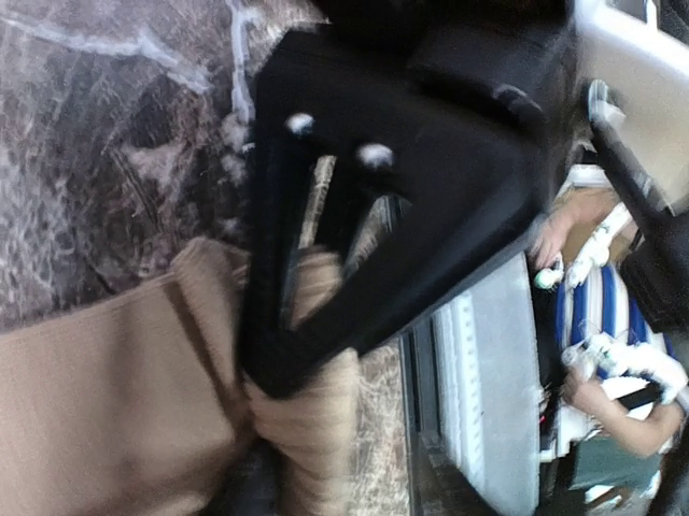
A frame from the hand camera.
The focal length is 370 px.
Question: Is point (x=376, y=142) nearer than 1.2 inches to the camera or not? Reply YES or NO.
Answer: NO

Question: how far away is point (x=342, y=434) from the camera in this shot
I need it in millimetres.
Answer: Roughly 91 millimetres from the viewpoint.

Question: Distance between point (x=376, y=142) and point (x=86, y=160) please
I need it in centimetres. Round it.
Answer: Close to 7 centimetres.

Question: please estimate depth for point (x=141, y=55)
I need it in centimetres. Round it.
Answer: The depth is 9 centimetres.

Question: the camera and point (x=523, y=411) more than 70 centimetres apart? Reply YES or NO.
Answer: NO

